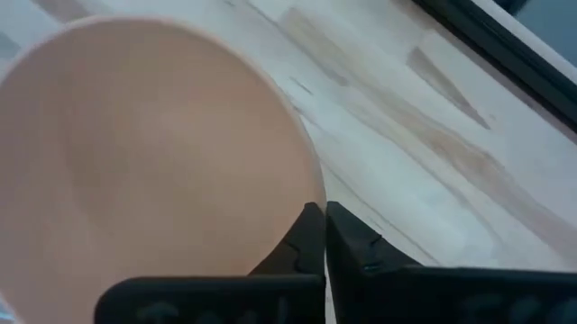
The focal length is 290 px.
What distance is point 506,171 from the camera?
0.906 ft

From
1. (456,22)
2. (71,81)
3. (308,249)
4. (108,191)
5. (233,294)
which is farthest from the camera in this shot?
(456,22)

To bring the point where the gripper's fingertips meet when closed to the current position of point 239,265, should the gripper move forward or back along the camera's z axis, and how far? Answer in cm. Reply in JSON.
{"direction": "forward", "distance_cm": 3.1}

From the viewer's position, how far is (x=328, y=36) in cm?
27.9

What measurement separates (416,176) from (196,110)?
0.225m

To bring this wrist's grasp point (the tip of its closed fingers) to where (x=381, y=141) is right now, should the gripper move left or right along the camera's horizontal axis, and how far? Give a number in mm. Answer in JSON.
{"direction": "right", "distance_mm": 78}

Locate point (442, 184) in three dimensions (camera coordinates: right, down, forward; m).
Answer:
(0.147, 0.020, 0.280)

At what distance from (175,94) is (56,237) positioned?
0.092 m

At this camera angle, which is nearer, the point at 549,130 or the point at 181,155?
the point at 181,155

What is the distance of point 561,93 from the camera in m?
0.259

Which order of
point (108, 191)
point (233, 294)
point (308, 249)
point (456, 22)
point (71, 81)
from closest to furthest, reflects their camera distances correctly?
point (233, 294) < point (308, 249) < point (71, 81) < point (108, 191) < point (456, 22)

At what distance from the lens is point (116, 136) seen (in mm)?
138

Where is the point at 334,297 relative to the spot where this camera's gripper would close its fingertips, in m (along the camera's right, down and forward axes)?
(0.002, 0.019, -0.028)

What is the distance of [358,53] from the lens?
278 mm

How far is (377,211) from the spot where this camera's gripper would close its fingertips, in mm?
192

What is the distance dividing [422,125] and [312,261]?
0.254 metres

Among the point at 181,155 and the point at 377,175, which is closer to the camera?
the point at 181,155

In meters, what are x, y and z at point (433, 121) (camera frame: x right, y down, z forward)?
(0.137, -0.041, 0.278)

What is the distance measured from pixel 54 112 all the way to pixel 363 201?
242 mm

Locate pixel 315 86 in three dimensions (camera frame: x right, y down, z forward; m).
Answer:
(0.026, -0.075, 0.282)

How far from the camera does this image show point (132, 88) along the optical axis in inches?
5.04

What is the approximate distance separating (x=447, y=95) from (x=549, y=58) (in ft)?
0.290

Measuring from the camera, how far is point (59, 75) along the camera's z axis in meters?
0.121

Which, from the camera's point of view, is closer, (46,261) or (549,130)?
(46,261)

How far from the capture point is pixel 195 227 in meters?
0.144

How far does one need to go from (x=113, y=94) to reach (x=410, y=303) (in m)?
0.139

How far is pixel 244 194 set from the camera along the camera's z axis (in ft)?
0.444
